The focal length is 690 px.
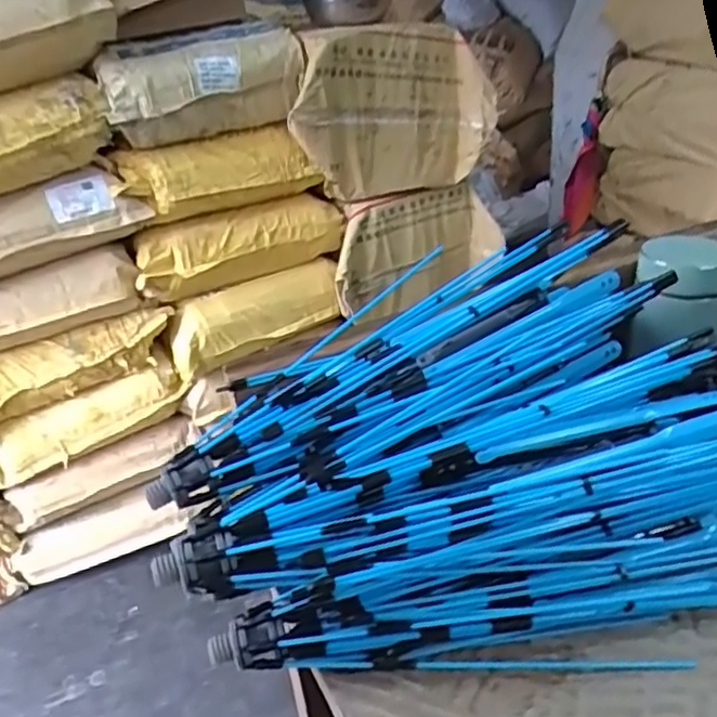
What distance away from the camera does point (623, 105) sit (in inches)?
77.98

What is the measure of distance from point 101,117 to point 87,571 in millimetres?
881

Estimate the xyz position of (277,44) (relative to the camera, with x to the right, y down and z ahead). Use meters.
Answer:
(-0.147, -0.572, 1.262)

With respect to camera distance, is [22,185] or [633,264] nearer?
[633,264]

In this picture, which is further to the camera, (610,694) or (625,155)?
(625,155)

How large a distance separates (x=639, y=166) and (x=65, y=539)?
181.7 cm

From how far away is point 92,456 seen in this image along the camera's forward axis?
1359 mm

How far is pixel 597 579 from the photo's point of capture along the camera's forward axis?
35.9 centimetres

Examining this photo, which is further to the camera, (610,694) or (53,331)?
(53,331)

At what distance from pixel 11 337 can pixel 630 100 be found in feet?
5.560

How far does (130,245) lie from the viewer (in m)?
1.330

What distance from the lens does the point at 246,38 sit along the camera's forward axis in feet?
4.107

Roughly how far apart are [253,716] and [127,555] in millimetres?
457

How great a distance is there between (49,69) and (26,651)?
1035 millimetres

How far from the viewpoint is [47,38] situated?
1134 mm

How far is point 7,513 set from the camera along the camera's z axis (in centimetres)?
132.4

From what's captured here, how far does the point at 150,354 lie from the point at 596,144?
1.465 m

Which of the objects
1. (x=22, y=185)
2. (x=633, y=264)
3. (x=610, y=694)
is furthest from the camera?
(x=22, y=185)

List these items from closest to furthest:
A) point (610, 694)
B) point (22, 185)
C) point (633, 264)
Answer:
point (610, 694) → point (633, 264) → point (22, 185)

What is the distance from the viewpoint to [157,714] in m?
1.172

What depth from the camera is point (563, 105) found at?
84.03 inches

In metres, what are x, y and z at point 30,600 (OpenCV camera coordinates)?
(-0.648, 0.478, 1.368)

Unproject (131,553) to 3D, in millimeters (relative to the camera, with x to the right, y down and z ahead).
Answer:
(-468, 404, 1429)
